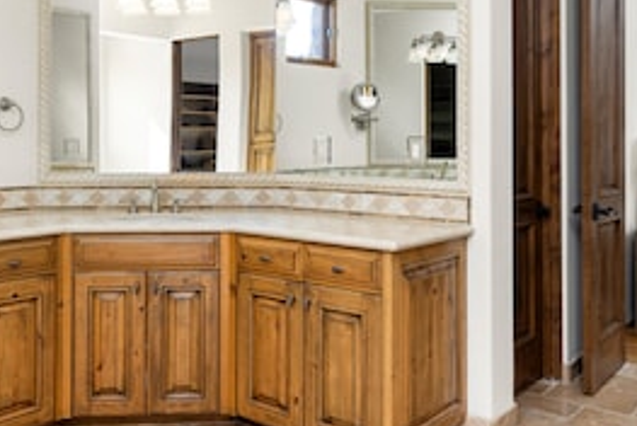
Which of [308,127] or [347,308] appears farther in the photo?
[308,127]

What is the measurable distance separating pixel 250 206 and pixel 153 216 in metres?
0.55

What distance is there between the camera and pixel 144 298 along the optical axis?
121 inches

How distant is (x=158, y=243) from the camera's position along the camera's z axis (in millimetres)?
3058

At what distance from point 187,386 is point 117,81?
1.48m

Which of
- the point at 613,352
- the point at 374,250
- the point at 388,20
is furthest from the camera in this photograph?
the point at 613,352

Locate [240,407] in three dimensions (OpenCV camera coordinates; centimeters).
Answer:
(-33, 79, 318)

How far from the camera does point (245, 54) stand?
11.9 feet

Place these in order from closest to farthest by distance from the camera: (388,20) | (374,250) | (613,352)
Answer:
(374,250), (388,20), (613,352)

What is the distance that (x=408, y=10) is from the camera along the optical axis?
3.31 m

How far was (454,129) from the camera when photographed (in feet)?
10.5

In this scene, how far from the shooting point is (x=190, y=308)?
3.12 m

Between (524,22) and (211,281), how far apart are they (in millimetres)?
1990

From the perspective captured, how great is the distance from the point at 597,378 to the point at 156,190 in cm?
229

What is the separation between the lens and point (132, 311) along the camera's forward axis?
3.08 metres

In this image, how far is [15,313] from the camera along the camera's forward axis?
2.85 m

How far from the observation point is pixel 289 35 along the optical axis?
3582mm

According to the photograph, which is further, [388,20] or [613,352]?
[613,352]

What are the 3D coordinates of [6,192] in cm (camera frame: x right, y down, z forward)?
(-148, -10, 341)

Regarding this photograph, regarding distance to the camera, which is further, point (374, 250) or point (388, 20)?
point (388, 20)

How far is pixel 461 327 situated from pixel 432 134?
0.82m

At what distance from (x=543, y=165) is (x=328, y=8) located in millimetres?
1320

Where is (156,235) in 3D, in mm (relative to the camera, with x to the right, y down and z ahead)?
(-674, 88, 3053)
